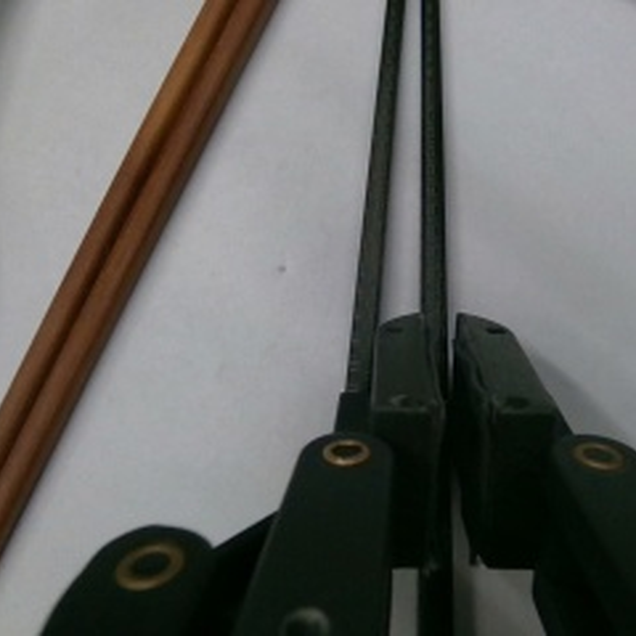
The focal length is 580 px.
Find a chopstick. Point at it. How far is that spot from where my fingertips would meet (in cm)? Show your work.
Where the fingertips would meet: pixel (426, 352), depth ≈ 11.2 cm
Chopstick: pixel (189, 104), depth ≈ 13.3 cm
Ahead = object depth - fingertip depth = 13.3 - 11.2 = 2.1 cm
Right of the fingertips ≈ -5.3 cm
Down from the fingertips ≈ -5.6 cm
Total distance = √(ahead² + right² + down²) = √(2.1² + (-5.3)² + (-5.6)²) = 8.0 cm
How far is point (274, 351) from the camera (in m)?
0.115
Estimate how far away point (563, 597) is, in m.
0.066
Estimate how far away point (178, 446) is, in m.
0.109
